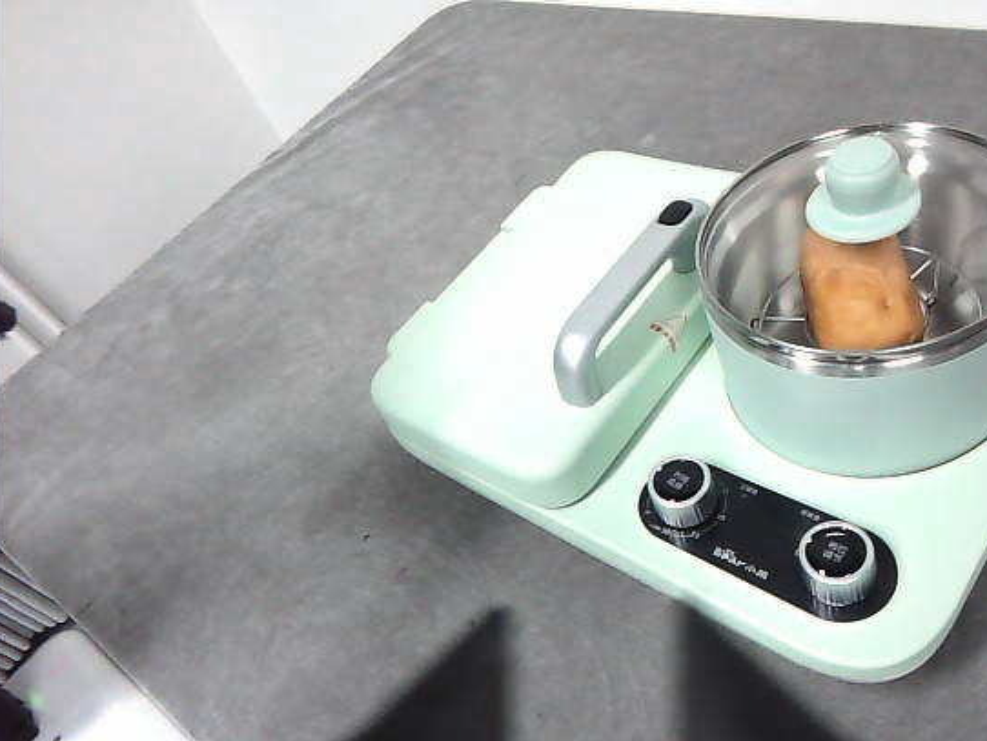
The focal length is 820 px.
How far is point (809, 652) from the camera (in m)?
0.368
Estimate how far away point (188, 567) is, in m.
0.575
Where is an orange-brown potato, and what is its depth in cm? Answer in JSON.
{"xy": [862, 301], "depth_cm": 37.5}
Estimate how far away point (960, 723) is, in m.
0.383
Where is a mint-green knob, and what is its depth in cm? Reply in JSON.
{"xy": [867, 201], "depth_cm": 35.2}
